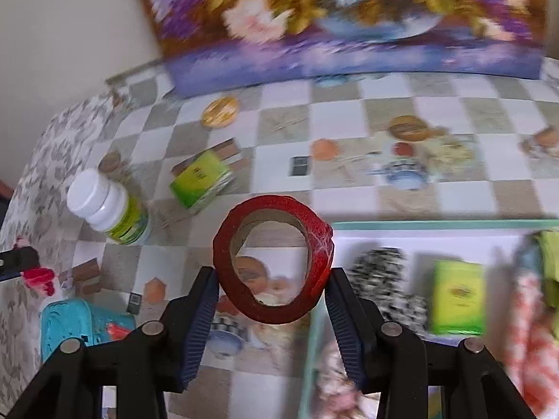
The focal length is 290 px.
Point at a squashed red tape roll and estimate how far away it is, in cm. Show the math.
Location: (259, 209)
Opposite edges: (241, 312), (303, 204)
Apparent size = sqrt((303 - 241)**2 + (312 - 204)**2) = 125 px
Real size ~ 5.3 cm
Distance = focal length * real size / apparent size = 290 * 5.3 / 125 = 12.3 cm
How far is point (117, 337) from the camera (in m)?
0.23
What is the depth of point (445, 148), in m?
0.27
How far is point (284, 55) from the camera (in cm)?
35.0
